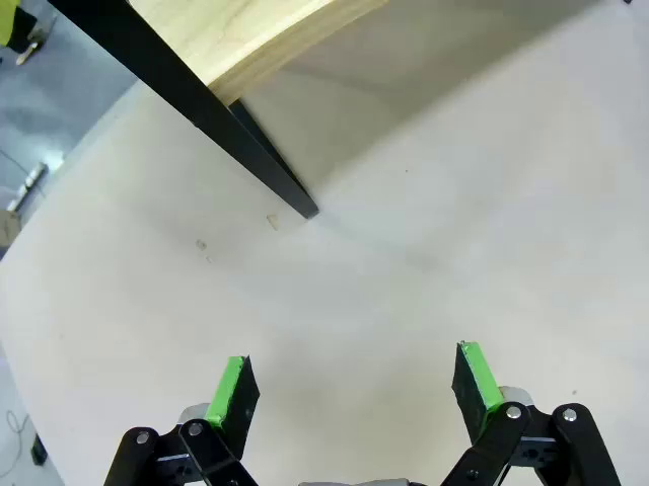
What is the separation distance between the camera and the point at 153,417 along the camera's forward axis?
25.8 centimetres

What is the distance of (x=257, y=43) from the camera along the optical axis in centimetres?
9.5

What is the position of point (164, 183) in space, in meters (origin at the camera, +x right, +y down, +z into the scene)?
(-0.135, -0.054, 0.280)

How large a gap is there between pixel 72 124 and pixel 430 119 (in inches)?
76.15

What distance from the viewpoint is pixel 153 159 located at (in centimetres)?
28.6

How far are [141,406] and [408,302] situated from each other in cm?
23.2

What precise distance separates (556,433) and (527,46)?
29.0 cm

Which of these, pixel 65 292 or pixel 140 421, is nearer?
pixel 140 421

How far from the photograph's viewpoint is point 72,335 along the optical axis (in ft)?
0.93

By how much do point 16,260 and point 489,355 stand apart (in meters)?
0.48

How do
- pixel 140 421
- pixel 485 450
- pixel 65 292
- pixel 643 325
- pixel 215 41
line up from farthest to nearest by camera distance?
pixel 65 292, pixel 140 421, pixel 643 325, pixel 215 41, pixel 485 450

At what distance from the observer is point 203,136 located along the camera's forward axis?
0.28m

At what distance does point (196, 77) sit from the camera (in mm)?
91

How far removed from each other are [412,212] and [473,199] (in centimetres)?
4.3

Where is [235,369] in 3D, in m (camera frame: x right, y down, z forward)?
(-0.033, 0.043, 0.124)

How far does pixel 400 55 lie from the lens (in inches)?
10.12

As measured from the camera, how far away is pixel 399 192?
24.5 centimetres

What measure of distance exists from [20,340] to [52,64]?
89.95 inches

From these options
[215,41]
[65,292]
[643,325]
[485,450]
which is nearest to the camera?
[485,450]

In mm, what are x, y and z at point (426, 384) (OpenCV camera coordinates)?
(64, 89, 226)

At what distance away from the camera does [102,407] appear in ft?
0.88

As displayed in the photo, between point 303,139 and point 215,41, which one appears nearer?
point 215,41

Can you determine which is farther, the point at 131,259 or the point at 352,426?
the point at 131,259
